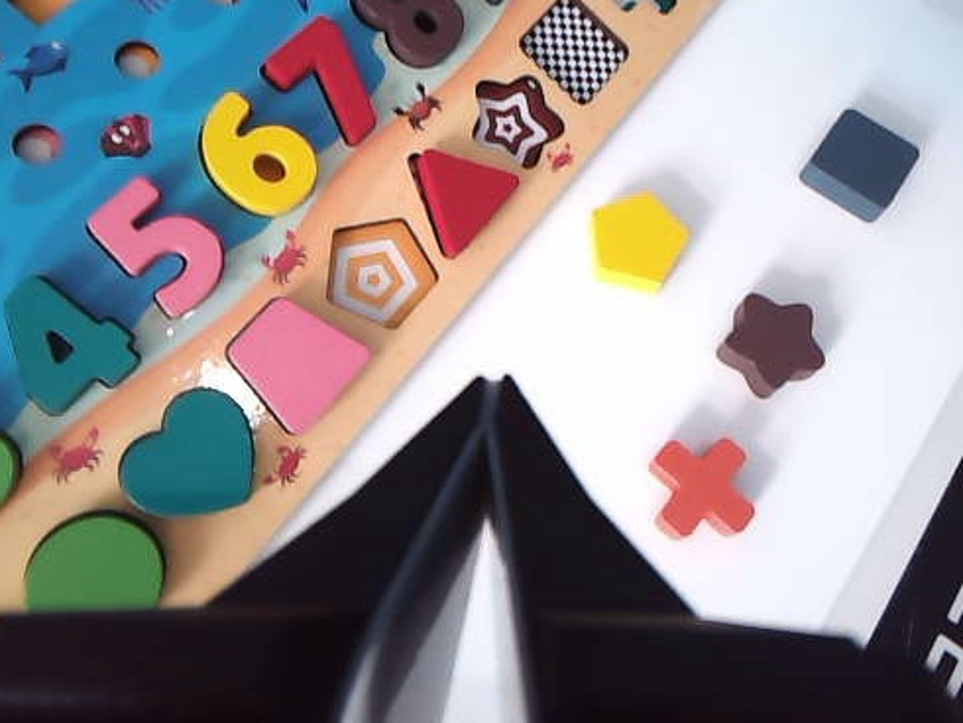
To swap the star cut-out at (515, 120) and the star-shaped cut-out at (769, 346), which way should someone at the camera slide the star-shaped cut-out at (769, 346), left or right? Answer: Left
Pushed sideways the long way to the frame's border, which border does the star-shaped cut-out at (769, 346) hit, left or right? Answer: Left
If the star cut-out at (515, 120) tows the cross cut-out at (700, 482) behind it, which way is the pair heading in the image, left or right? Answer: Left
